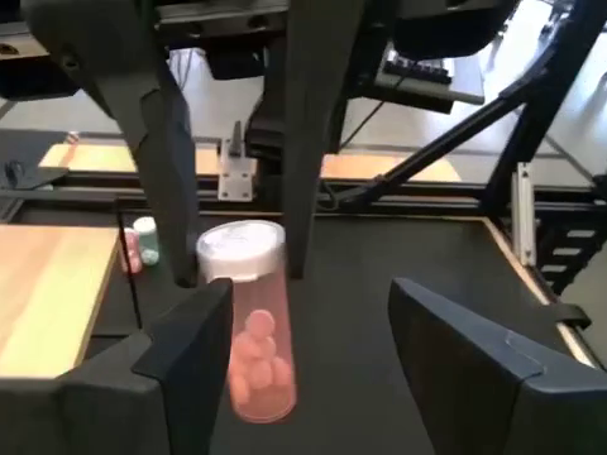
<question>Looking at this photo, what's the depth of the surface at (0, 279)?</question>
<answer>11.6 in.</answer>
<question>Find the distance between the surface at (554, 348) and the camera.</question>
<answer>19.7 in.</answer>
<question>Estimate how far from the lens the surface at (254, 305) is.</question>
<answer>4.6 in.</answer>
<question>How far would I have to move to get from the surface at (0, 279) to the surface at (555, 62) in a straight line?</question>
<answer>25.7 in.</answer>
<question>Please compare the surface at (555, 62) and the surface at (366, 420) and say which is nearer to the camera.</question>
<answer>The surface at (366, 420).</answer>
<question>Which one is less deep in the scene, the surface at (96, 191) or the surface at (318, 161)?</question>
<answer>The surface at (318, 161).</answer>
